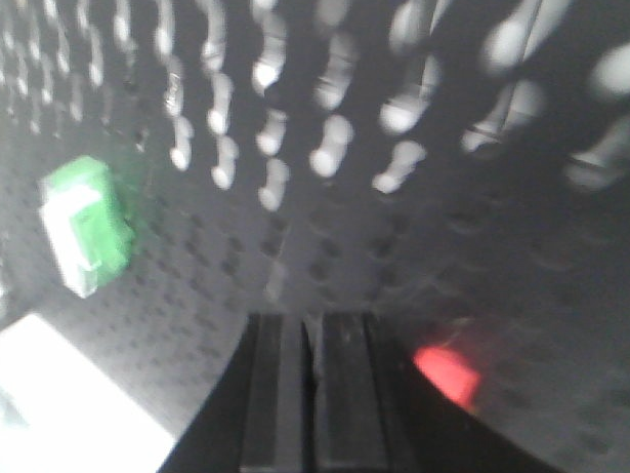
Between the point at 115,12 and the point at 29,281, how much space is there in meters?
0.230

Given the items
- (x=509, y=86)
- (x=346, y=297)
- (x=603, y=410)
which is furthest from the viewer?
(x=346, y=297)

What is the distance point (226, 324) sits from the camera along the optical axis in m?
0.198

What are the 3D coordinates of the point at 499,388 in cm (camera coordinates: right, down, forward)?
(4.7, 3.9, 13.3)

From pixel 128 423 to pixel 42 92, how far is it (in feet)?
0.636

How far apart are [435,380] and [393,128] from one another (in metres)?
0.067

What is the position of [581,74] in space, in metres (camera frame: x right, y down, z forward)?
(0.046, -0.028, 0.088)

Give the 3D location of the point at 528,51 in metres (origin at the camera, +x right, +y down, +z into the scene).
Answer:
(0.038, -0.033, 0.090)

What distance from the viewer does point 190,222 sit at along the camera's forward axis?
7.00 inches

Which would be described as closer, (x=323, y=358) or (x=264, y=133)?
(x=323, y=358)

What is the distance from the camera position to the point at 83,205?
0.190 meters

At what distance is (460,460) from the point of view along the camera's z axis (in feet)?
0.213

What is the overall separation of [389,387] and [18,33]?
0.198 metres

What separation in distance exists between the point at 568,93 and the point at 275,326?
0.228 ft

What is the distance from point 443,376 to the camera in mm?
135

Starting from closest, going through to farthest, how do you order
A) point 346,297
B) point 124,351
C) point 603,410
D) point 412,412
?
point 412,412 < point 603,410 < point 346,297 < point 124,351

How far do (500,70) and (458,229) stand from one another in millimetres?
38

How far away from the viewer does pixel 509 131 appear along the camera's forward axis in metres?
0.100

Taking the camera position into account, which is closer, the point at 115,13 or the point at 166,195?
the point at 115,13

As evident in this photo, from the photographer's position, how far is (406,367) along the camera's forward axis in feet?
0.290

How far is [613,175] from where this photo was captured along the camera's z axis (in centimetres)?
9.3

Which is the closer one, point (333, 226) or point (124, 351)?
point (333, 226)

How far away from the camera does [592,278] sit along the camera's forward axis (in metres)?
0.105
